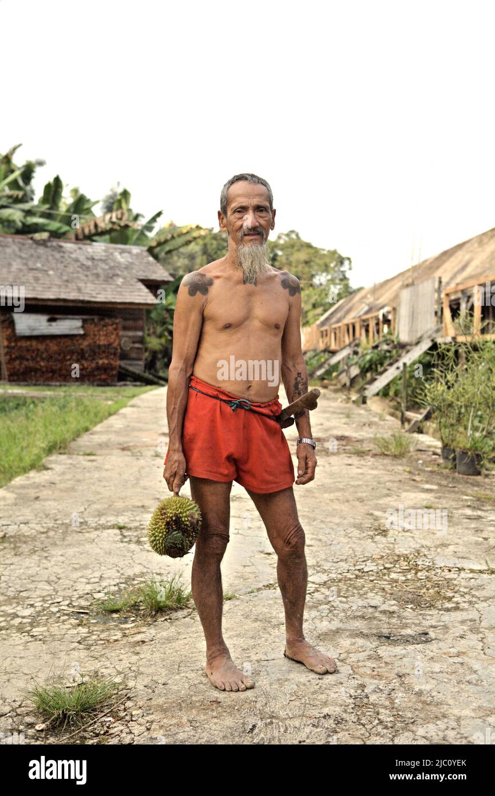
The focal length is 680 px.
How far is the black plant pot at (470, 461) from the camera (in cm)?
729.3
